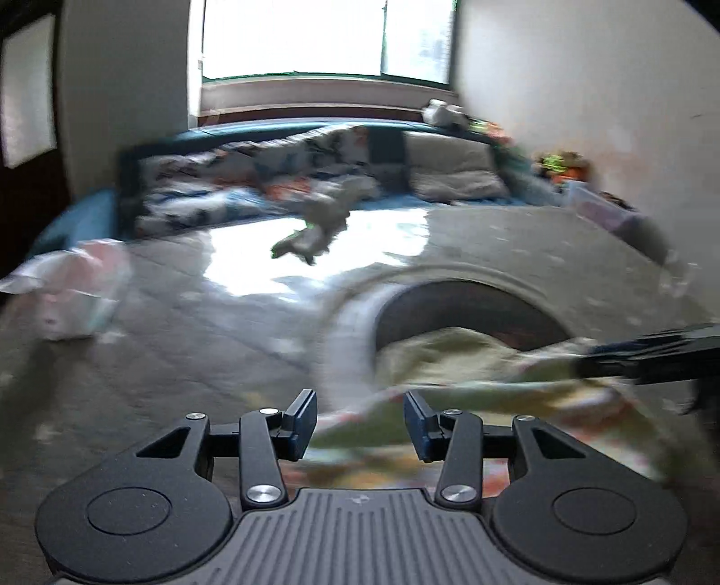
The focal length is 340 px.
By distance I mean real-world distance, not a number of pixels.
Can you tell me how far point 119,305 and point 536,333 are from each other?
0.412 m

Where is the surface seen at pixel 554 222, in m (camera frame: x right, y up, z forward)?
(0.358, 0.176, 0.535)

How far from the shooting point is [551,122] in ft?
4.465

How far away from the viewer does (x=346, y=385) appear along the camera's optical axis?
0.743ft

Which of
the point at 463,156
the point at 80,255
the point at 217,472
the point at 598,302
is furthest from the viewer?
the point at 463,156

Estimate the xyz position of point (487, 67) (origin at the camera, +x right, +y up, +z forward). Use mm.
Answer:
(814, 1629, 1620)

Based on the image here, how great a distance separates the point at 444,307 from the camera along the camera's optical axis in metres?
0.304

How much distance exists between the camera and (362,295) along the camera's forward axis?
0.311 metres

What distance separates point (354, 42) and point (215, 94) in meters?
0.969

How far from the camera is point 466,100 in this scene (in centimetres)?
189.2

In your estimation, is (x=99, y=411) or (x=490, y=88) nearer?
(x=99, y=411)

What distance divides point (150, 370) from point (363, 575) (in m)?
0.245

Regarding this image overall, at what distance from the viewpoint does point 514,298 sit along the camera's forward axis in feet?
1.073

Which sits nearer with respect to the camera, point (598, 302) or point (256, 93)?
point (598, 302)

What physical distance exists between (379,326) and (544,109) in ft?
6.130

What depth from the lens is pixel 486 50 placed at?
1.553 meters

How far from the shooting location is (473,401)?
0.193 metres
